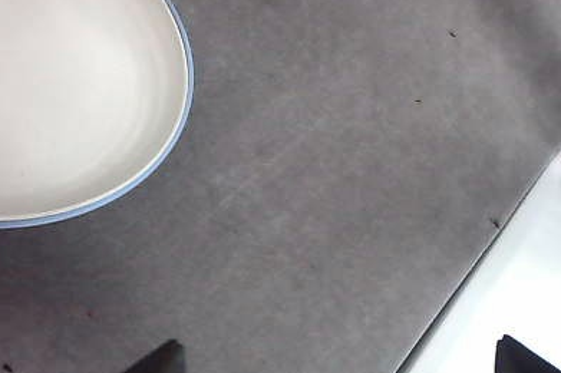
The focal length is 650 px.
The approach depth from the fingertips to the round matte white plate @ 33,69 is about 23.8cm.
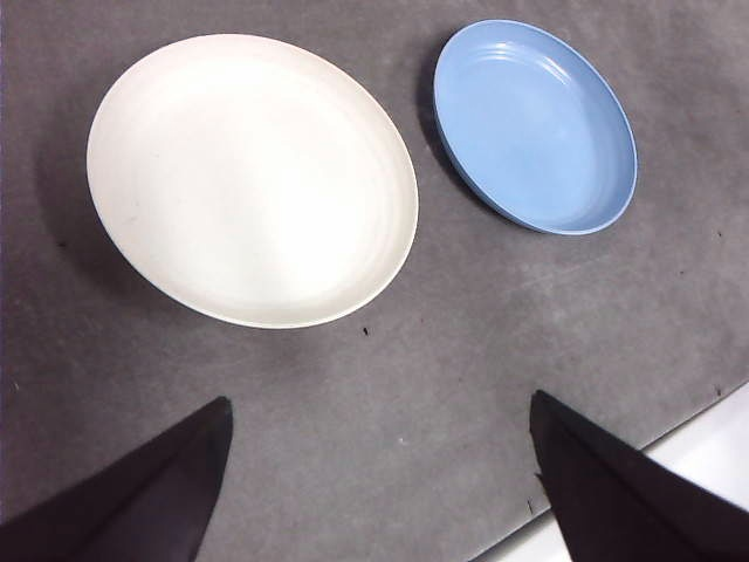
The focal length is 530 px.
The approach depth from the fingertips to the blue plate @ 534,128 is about 38.1cm.
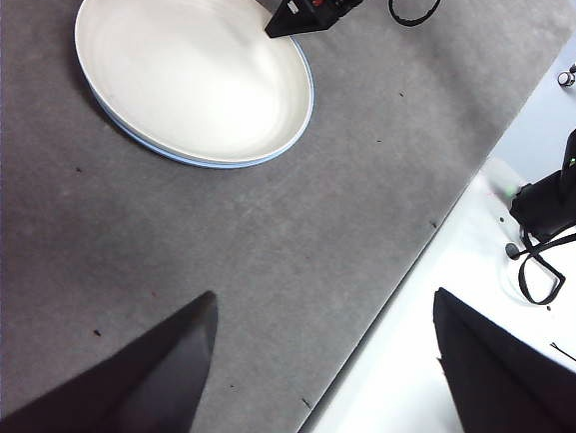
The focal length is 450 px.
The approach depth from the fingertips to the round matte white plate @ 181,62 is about 32.7cm.
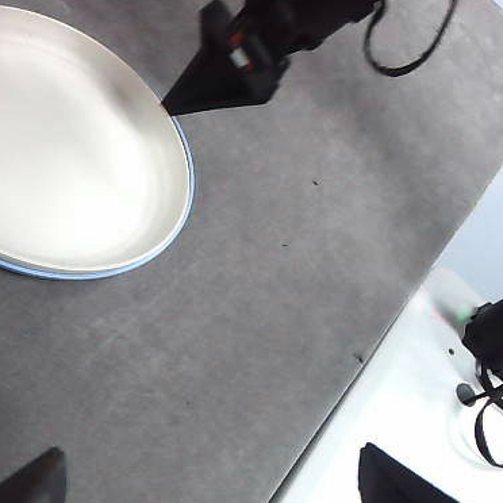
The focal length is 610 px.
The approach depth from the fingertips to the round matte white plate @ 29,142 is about 32.9cm.
